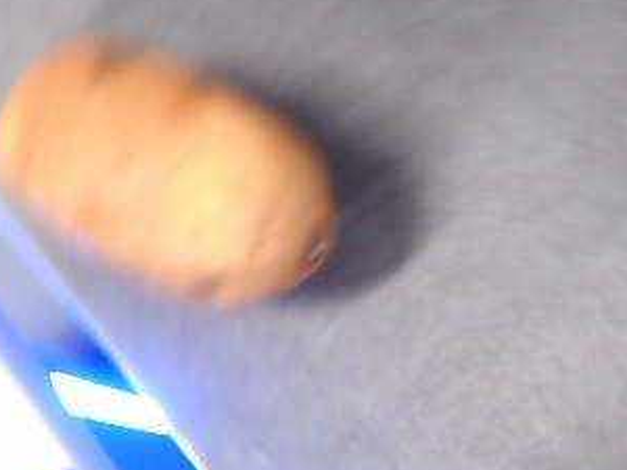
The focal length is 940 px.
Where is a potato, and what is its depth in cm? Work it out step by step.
Pixel: (161, 174)
Opposite edges: (7, 92), (326, 252)
Size in pixels = √((326 - 7)² + (252 - 92)²) = 357 px
Real size ≈ 9.4 cm
Depth = focal length · real size / size in pixels = 940 · 9.4 / 357 = 24.8 cm
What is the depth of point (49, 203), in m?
0.241
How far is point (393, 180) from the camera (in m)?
0.272
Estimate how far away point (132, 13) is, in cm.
29.2
